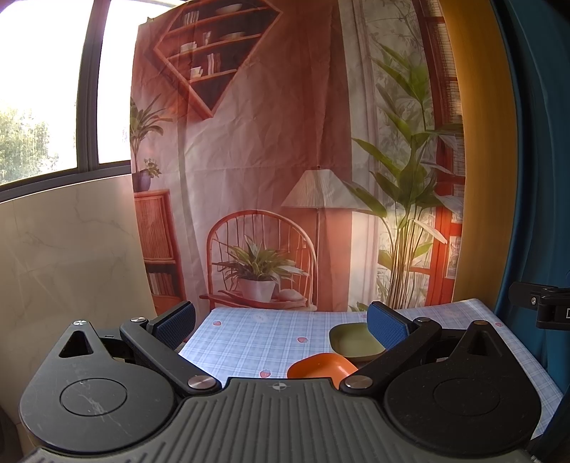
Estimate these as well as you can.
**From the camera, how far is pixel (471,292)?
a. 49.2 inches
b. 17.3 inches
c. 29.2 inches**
c.

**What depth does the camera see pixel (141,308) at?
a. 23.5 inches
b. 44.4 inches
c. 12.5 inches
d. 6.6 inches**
b.

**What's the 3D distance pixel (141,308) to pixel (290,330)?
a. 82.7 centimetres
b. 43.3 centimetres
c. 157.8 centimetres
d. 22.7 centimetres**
a.

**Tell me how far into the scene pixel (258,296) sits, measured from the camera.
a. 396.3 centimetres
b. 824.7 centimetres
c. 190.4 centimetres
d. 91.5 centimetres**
d.

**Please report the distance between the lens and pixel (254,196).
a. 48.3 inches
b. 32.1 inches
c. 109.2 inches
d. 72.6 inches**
b.

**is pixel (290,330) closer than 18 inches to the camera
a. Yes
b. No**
b.

